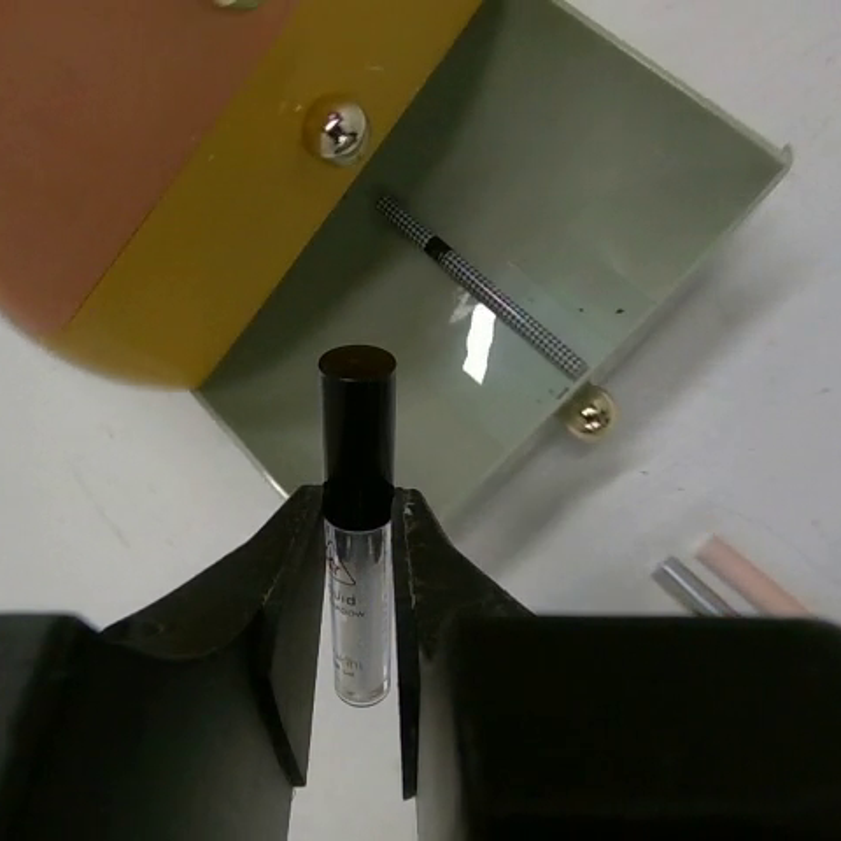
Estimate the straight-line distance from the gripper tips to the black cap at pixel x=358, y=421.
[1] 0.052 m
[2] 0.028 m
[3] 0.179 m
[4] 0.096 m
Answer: [2] 0.028 m
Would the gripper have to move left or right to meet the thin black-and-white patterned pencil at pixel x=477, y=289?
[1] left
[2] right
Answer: [2] right
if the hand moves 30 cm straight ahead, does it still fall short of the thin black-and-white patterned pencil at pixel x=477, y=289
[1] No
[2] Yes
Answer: [1] No
